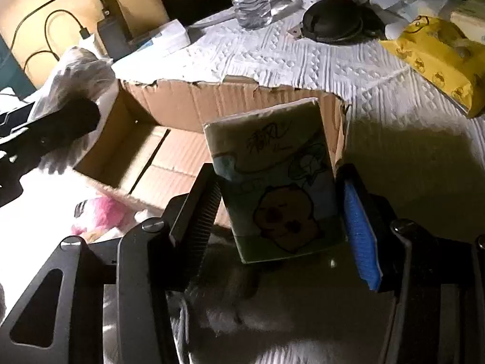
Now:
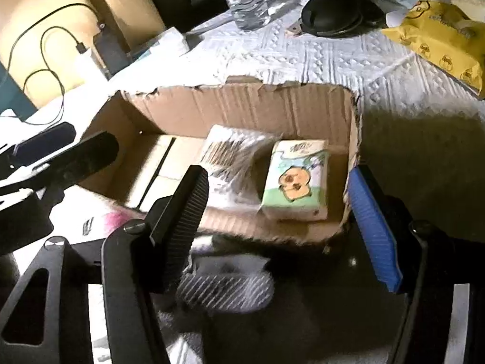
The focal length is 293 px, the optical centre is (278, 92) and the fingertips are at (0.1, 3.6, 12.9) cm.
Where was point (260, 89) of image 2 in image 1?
[255, 90]
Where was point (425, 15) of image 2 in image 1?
[423, 31]
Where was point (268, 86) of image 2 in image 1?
[263, 88]
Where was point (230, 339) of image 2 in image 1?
[210, 328]
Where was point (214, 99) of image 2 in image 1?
[211, 95]
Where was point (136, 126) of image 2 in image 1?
[132, 115]
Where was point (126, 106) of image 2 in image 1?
[125, 95]
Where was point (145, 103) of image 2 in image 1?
[143, 93]
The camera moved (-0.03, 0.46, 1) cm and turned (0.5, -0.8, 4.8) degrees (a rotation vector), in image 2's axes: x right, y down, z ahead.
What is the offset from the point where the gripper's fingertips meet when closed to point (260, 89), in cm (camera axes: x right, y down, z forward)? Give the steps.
Same point in image 1: (255, 90)
Lens distortion: small
Without the rotation = (255, 90) rotated by (-0.5, 0.8, -4.8) degrees = (259, 94)
Shift in y = 94 − 89 = 5 px, too small to triangulate
Depth ≈ 25.1 cm
Right of the camera = (x − centre x) × depth / focal length = (260 − 278) × 25.1 / 293 = -1.5 cm
Down from the camera = (y − centre y) × depth / focal length = (89 − 92) × 25.1 / 293 = -0.3 cm
Offset = (right, down, depth) − fingertips = (-1.5, -0.3, 25.1) − (0.1, 3.6, 12.9) = (-1.6, -3.9, 12.2) cm
Between the fingers? no
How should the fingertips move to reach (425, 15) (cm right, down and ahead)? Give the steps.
Same point in image 1: (423, 31)
Lens distortion: too large to triangulate
Depth ≈ 29.7 cm
Right of the camera ≈ 16.9 cm
Down from the camera ≈ -8.7 cm
Offset = (right, down, depth) − fingertips = (16.9, -8.7, 29.7) − (0.1, 3.6, 12.9) = (16.8, -12.3, 16.8) cm
Between the fingers? no
